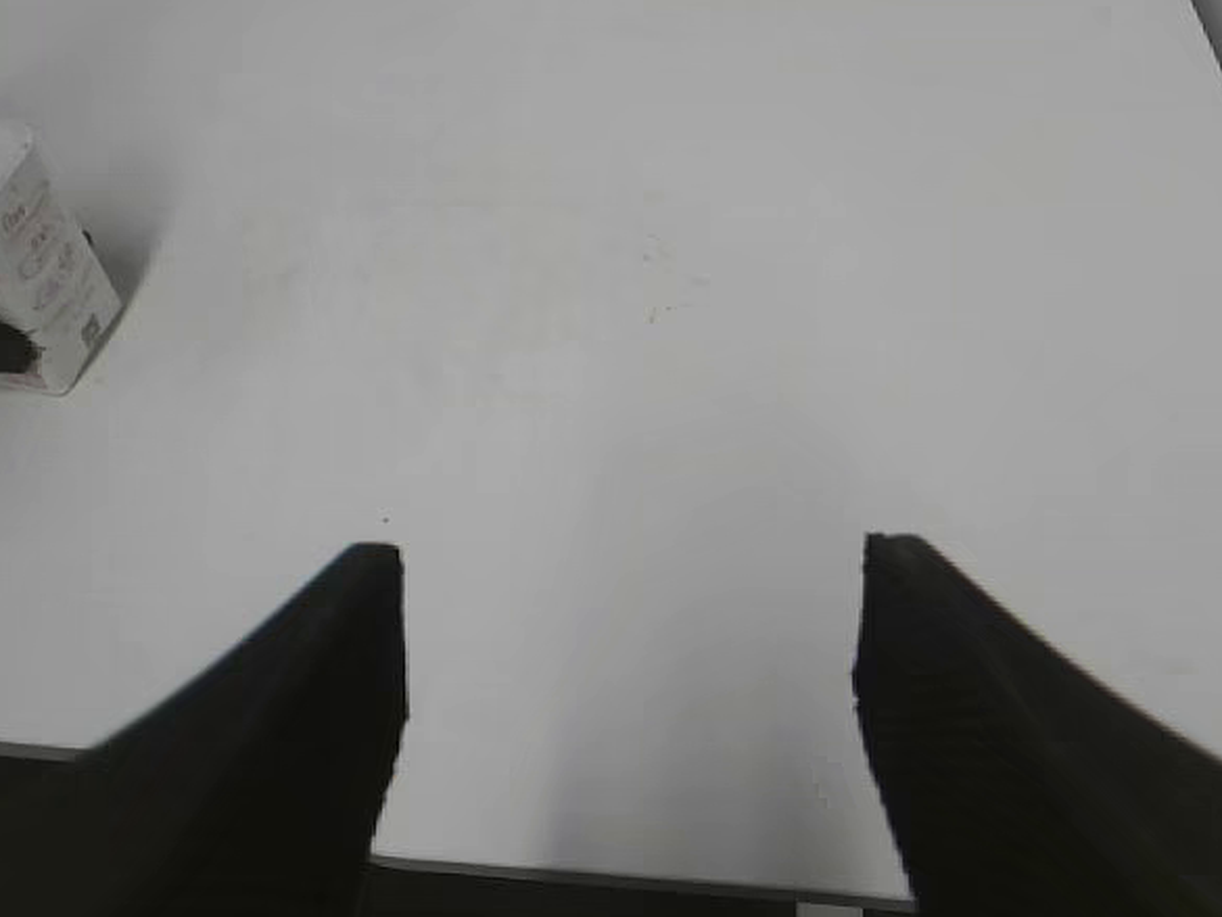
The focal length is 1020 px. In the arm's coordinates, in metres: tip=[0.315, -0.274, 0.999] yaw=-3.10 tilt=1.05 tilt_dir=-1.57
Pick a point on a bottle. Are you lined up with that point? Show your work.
Bottle: pixel (32, 264)
Where the gripper would land if lowered straight down: below the picture
Gap right in the picture ~ -0.203 m
Gap up in the picture ~ 0.215 m
Picture right, in the arm's axes = (cos(yaw), sin(yaw)) = (cos(-3.10), sin(-3.10)) = (-0.999, -0.042)
Picture up, in the arm's axes = (-sin(yaw), cos(yaw)) = (0.042, -0.999)
Move = gap right * picture right + gap up * picture up = -0.203 * (-0.999, -0.042) + 0.215 * (0.042, -0.999) = (0.212, -0.206) m
Target = tip + move = (0.315, -0.274) + (0.212, -0.206) = (0.527, -0.480) m
Length of the move = sqrt(0.212**2 + (-0.206)**2) = 0.296 m
Lined up (within 0.02 m)? 0.296 >= 0.02, so no
